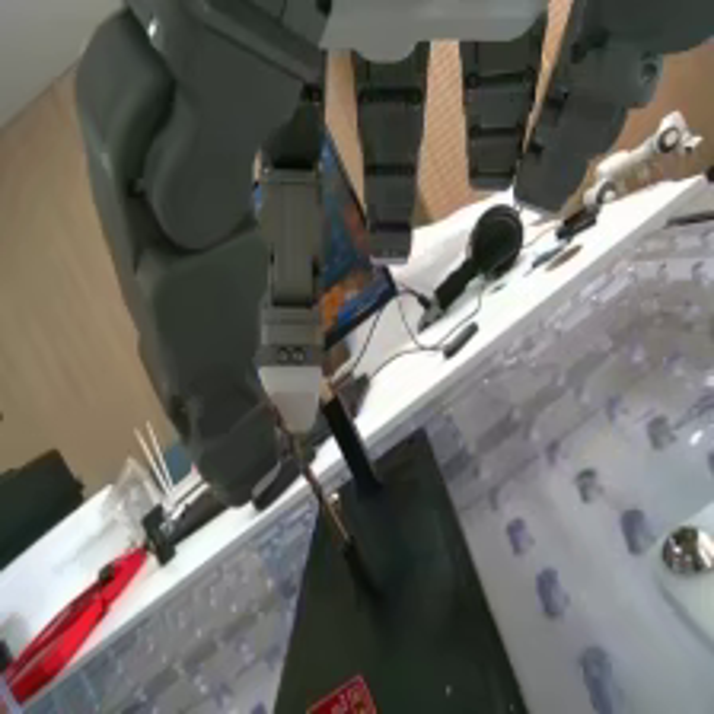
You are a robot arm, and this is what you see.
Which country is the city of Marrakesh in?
Morocco
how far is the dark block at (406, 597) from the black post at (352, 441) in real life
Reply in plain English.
It's about 0.3 feet.
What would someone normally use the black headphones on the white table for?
They are normally worn over the ears to listen to sound privately.
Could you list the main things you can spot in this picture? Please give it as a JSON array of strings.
["grey robotic hand", "black headphones", "white table", "screen with a colourful picture", "black cables", "white robot arm", "red object", "dark flat board with a red label", "patterned grey and white surface", "wood-toned wall"]
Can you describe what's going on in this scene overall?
A grey robotic hand reaches down from the top of a tilted view, over a dark board with a red label. Behind it, a white table holds headphones, cables, a screen and other items, with a wood-toned wall in the background. A patterned grey and white surface fills much of the lower part of the view.
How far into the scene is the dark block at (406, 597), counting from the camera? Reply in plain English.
Its depth is about 0.4 feet.
